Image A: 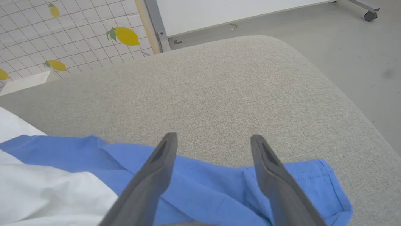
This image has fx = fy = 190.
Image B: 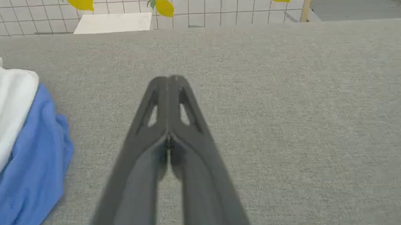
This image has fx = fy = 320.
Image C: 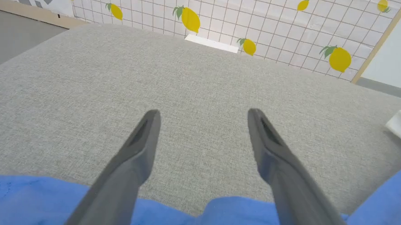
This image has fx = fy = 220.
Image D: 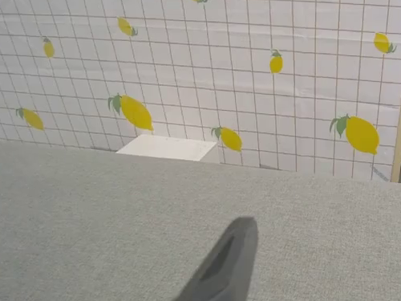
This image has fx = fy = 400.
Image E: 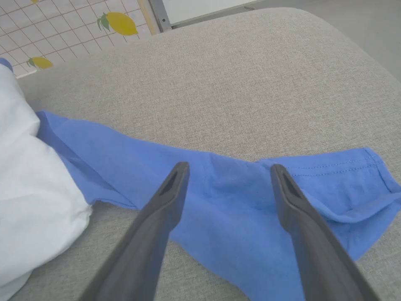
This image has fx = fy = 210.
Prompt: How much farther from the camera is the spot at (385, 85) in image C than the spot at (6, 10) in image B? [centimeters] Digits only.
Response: 14.8

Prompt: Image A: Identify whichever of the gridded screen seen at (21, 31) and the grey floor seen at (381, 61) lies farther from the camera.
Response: grey floor

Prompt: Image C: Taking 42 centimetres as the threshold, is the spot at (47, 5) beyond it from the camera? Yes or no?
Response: Yes

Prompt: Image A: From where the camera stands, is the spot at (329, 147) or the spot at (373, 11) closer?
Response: spot at (329, 147)

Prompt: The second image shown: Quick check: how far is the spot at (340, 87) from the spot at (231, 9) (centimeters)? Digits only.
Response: 65.6

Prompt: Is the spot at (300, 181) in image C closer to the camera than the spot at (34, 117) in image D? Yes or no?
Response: Yes

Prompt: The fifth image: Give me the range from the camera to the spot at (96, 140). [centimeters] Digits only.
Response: 19.8

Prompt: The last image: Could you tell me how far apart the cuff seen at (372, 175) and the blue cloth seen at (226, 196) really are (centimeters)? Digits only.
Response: 11.7

